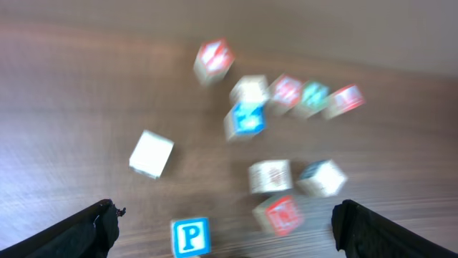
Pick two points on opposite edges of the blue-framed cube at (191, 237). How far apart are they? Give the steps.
Real size: about 3.3 cm
Opposite edges: (172, 239), (209, 236)
Size in pixels = sqrt((209 - 172)^2 + (239 - 236)^2) = 37 px
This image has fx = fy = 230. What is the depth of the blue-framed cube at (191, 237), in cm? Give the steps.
Distance from the camera = focal length * real size / size in pixels = 230 * 3.3 / 37 = 20.5 cm
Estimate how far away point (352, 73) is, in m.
0.383
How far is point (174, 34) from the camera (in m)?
0.266
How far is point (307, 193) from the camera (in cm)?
28.9
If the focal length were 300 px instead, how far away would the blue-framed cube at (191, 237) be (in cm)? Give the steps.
Distance from the camera = focal length * real size / size in pixels = 300 * 3.3 / 37 = 26.8 cm
